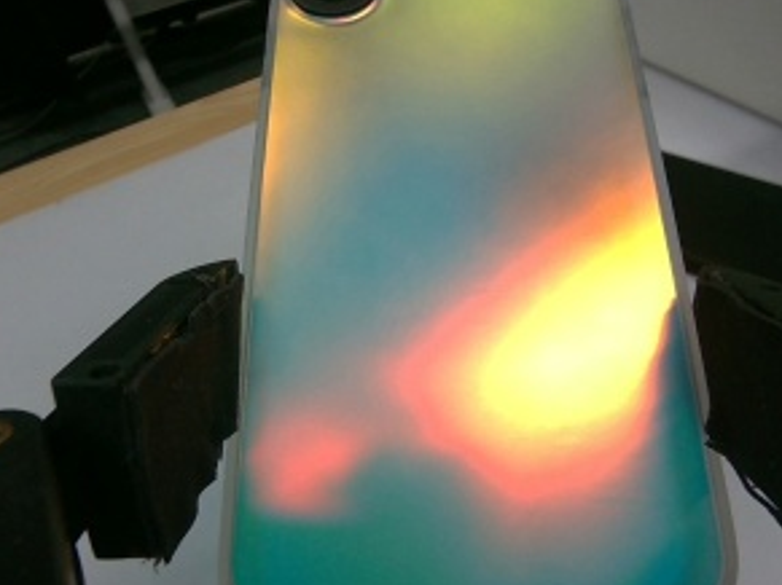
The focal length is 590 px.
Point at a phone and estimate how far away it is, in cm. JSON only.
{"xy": [476, 462], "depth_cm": 8.0}
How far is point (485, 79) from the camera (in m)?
0.100
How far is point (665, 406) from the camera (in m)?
0.083
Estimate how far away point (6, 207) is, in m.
0.392
